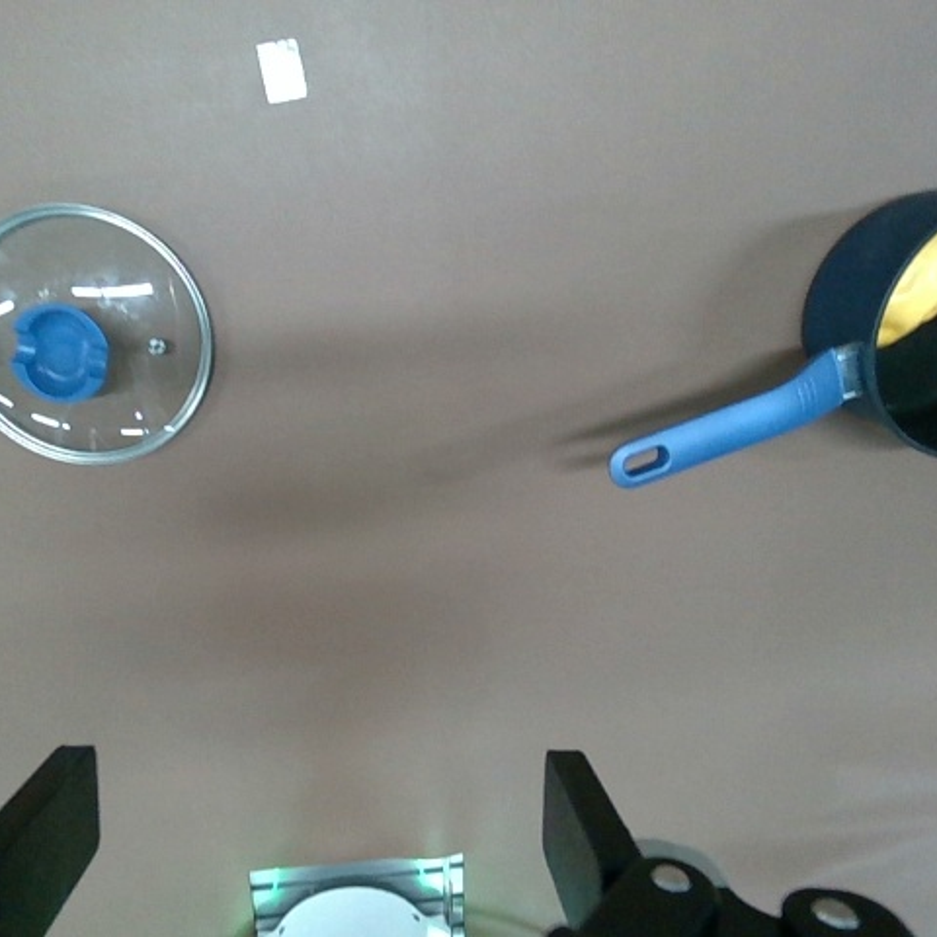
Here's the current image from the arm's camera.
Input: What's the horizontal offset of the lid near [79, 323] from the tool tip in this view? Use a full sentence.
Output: Compared with the fingertips, the lid near [79, 323] sits off to the side by 16.6 cm to the left.
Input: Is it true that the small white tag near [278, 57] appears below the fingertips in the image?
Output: No.
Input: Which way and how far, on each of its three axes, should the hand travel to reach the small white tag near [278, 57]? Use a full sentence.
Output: The three-part move needed to put the fingertips on the small white tag near [278, 57] is 4.7 cm to the left, 28.6 cm up and 31.0 cm forward.
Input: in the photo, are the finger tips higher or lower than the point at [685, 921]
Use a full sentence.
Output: The finger tips are higher in the photo.
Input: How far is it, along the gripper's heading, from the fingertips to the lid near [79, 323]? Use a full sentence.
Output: Along the gripper's pointing direction, the lid near [79, 323] lies ahead of the fingertips by 29.9 cm.
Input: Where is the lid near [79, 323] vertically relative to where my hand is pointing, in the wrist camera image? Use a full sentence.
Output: In the tool frame, the up-or-down offset from the tool line to the lid near [79, 323] is 12.9 cm up.
